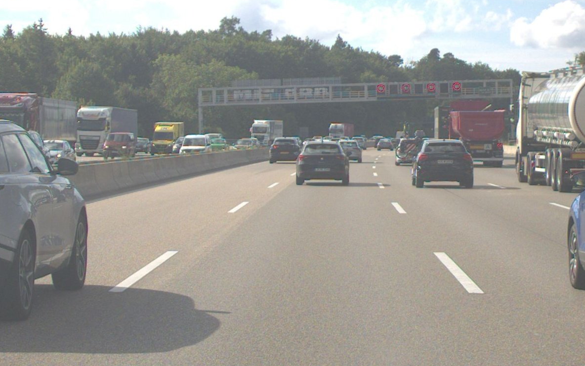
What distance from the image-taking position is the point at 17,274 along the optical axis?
12893 millimetres

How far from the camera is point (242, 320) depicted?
14.2m

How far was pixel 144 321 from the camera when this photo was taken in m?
14.1

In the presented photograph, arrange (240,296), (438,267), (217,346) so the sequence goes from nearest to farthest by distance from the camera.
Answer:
(217,346), (240,296), (438,267)

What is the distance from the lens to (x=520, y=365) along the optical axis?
11.3 metres

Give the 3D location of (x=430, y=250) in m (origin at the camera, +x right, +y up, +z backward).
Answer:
(1.86, -0.90, -22.85)

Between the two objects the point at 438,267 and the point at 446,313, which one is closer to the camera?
the point at 446,313

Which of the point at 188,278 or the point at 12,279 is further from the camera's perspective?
the point at 188,278

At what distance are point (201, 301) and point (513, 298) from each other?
9.61 ft

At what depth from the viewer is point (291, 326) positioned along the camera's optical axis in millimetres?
13733

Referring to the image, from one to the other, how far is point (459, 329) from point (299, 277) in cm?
517

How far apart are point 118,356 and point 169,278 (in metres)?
6.42

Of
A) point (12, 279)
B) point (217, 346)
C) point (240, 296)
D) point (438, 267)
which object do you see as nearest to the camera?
point (217, 346)

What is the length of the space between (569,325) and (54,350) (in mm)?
4297

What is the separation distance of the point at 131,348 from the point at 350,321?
2369mm

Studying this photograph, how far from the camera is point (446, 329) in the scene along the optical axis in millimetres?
13485

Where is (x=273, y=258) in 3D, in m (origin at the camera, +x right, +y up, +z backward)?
(-0.23, -0.94, -21.09)

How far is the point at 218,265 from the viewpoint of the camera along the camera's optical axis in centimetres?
1999

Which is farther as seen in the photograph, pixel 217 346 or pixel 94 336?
pixel 94 336

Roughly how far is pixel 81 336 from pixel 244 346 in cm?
139

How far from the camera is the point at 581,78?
178ft

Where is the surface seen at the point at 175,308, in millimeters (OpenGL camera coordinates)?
(-1036, -1105, -15088)

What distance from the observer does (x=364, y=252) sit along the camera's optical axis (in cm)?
2226
